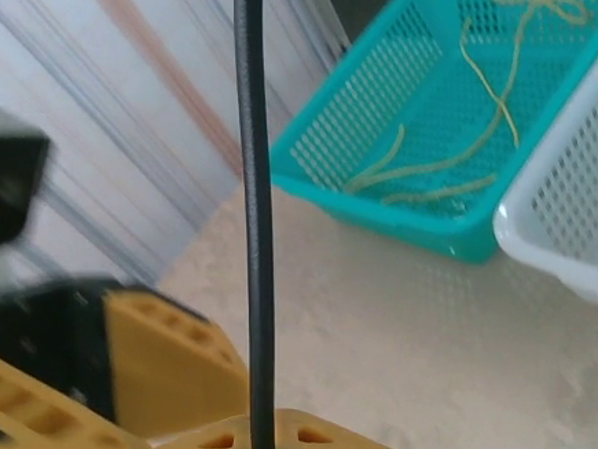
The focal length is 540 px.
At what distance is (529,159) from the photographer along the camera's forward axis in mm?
416

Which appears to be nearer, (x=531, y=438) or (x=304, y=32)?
(x=531, y=438)

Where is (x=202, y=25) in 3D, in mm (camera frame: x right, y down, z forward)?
(-133, -273, 744)

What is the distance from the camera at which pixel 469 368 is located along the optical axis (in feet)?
1.46

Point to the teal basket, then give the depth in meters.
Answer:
(378, 176), 0.619 meters

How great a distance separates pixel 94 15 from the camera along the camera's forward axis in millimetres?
644

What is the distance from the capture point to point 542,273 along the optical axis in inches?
18.48

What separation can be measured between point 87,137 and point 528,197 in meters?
0.52

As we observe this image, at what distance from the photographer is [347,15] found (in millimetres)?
2677

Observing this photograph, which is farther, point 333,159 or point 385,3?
point 385,3

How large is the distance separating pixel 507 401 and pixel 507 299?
90 millimetres

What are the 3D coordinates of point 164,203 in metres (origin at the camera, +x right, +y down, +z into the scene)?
(-0.194, -0.030, 0.769)

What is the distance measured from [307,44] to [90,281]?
2.429 feet

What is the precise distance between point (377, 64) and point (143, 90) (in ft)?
0.99

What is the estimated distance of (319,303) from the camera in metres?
0.56

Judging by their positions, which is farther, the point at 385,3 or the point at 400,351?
the point at 385,3

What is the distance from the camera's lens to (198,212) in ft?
2.67

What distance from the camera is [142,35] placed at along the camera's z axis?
69.0 centimetres
